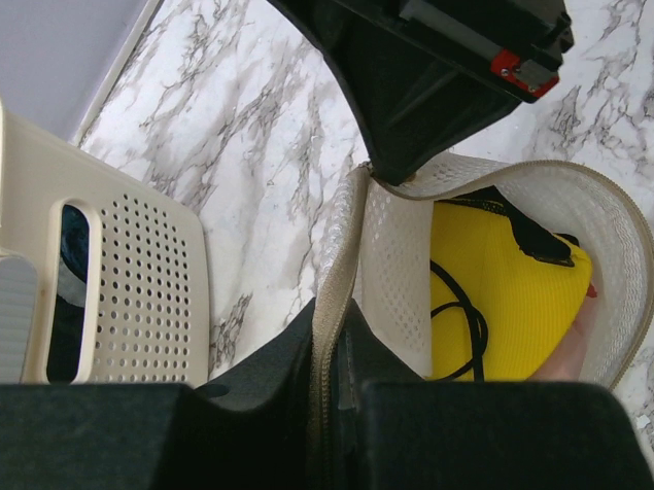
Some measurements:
viewer distance to pixel (176, 45) ... 532 mm
extra depth of pixel (267, 239) over pixel (303, 380) ... 325 mm
depth reading for pixel (243, 133) ... 450 mm
true distance pixel (490, 83) to pixel (632, 23) ... 284 mm
pixel (490, 83) compared to pixel (41, 364), nearer ... pixel (490, 83)
pixel (632, 23) z-depth ... 313 mm
